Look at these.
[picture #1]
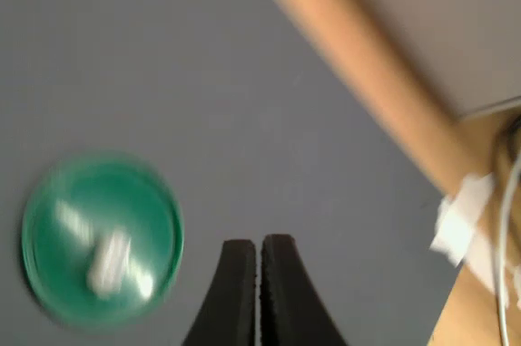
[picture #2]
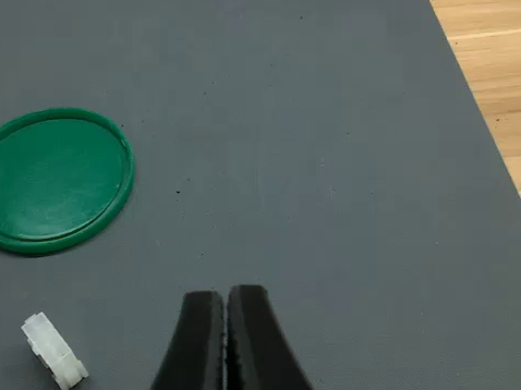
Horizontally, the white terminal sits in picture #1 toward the left.
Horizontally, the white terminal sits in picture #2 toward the left.
